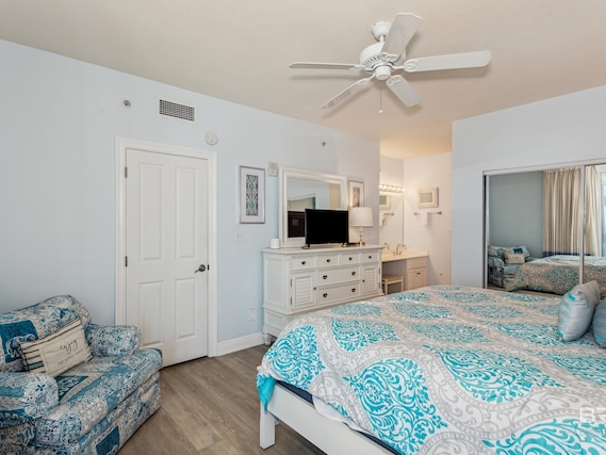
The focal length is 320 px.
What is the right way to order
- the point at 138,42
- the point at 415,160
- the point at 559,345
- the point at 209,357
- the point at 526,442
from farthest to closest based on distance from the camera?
1. the point at 415,160
2. the point at 209,357
3. the point at 138,42
4. the point at 559,345
5. the point at 526,442

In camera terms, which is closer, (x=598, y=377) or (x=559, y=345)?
(x=598, y=377)

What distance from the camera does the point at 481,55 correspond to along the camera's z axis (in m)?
1.84

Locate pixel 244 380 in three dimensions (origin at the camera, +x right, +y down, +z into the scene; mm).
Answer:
(-504, 1324, 2799)

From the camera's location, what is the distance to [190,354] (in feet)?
10.6

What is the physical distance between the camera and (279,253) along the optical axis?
344cm

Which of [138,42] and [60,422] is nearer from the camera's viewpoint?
[60,422]

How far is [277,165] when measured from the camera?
3.84 m

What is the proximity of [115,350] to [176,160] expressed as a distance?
174 cm

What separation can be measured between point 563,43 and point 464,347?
238 cm

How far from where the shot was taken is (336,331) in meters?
1.67

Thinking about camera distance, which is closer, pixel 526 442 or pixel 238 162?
pixel 526 442

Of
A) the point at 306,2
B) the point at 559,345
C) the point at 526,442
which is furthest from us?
the point at 306,2

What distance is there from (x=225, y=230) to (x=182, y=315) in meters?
0.94

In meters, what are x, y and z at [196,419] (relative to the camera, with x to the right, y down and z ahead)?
(-0.73, 1.33, 2.25)

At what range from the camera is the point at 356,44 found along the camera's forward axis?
231 centimetres

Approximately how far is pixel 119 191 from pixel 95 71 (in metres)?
0.99

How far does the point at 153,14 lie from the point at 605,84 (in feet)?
12.9

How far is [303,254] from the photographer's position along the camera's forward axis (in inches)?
137

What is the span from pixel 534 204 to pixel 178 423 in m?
4.01

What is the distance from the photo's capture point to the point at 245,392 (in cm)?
259

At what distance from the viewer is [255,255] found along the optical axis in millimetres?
3677

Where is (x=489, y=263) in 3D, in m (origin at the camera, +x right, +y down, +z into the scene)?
(2.26, 0.44, 3.86)
